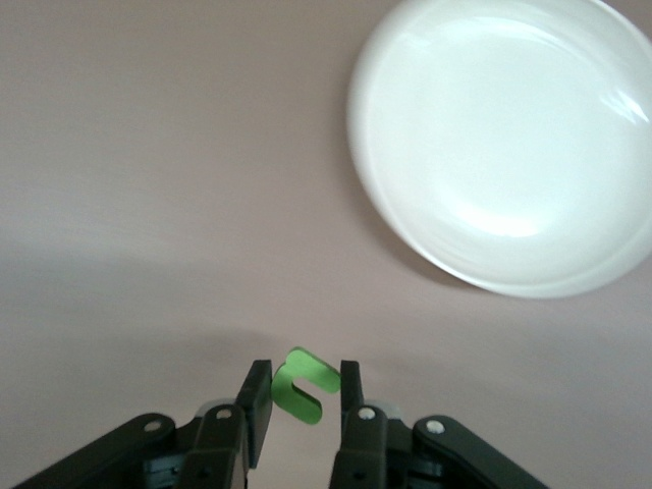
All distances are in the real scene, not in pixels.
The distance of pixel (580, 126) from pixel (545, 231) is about 3in.
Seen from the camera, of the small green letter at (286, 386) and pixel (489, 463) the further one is the small green letter at (286, 386).
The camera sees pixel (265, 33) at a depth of 10in.
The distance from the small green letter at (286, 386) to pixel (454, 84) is 9in.
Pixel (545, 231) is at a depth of 10in.
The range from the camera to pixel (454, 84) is 10in.
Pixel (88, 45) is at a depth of 10in.
